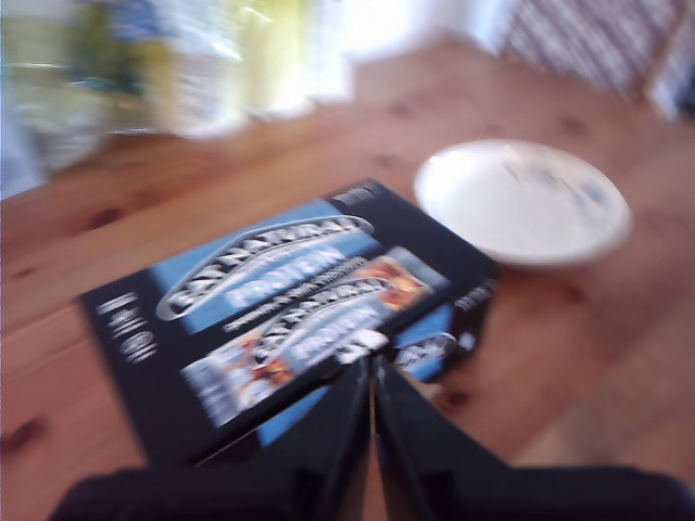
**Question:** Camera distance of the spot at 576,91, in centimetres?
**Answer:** 73.4

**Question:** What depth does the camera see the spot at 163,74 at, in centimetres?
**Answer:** 57.6

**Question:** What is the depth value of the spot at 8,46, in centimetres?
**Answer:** 50.6

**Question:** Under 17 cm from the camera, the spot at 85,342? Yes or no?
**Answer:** no

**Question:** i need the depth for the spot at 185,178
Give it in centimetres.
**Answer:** 55.2

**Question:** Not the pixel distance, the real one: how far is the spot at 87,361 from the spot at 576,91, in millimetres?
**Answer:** 722

